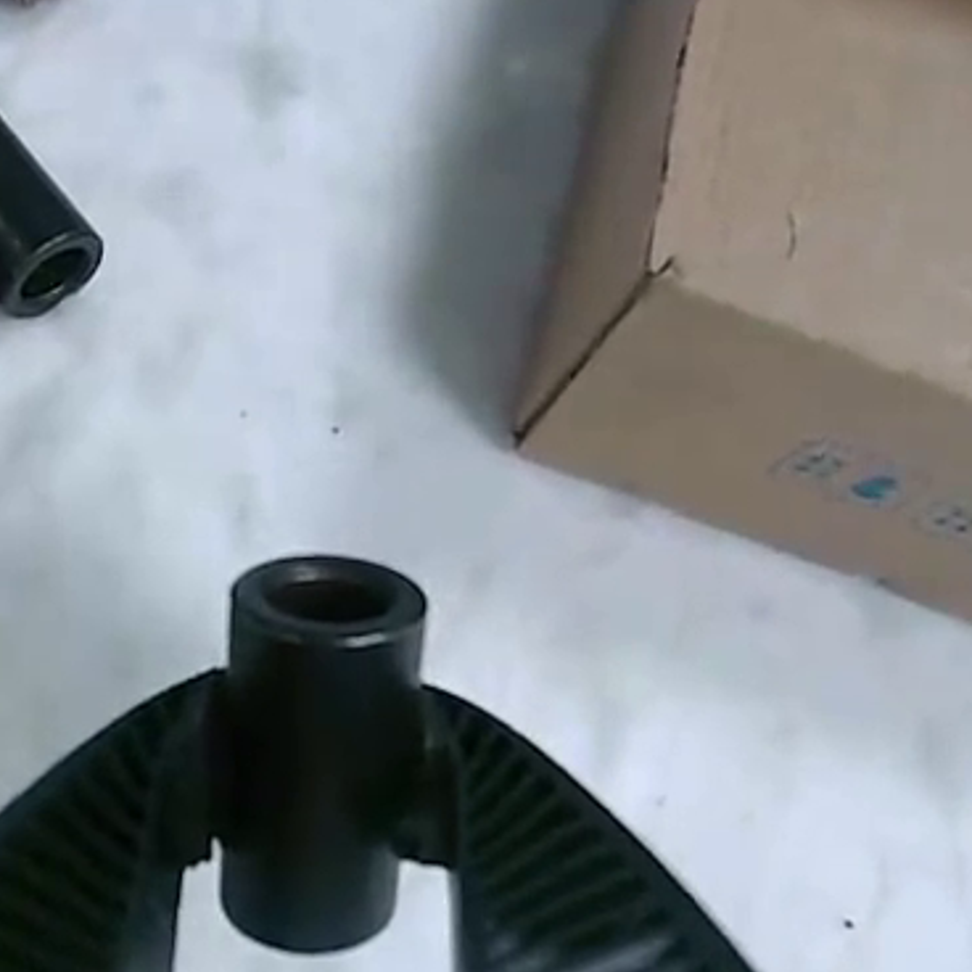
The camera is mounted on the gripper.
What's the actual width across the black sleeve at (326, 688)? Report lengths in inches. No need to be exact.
1
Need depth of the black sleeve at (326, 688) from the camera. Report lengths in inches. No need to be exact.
4
